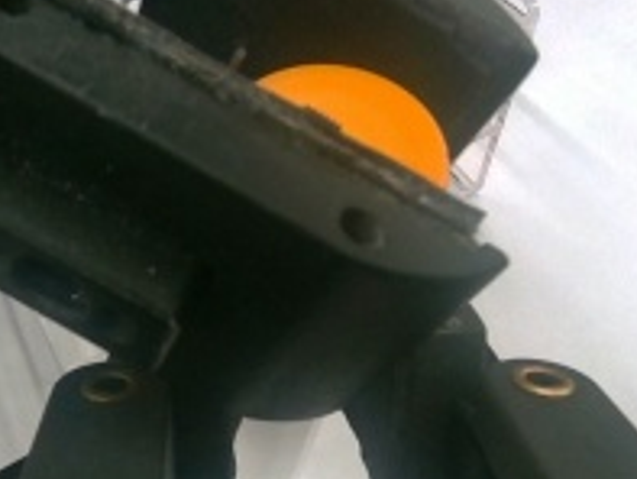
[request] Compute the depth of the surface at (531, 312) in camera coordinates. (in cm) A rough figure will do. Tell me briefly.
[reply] 22 cm or so.
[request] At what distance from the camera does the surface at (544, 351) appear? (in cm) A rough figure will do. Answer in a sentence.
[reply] The camera is 22 cm from the surface at (544, 351).
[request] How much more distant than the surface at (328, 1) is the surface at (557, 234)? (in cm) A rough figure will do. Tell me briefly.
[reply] 16 cm behind.
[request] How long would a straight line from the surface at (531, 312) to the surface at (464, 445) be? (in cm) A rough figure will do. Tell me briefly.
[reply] 15 cm
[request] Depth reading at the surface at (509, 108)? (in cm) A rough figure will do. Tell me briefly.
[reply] Maybe 29 cm.
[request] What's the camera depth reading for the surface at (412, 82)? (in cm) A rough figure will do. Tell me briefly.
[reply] 9 cm from the camera.
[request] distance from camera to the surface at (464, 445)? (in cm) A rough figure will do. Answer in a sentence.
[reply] It's about 8 cm away.
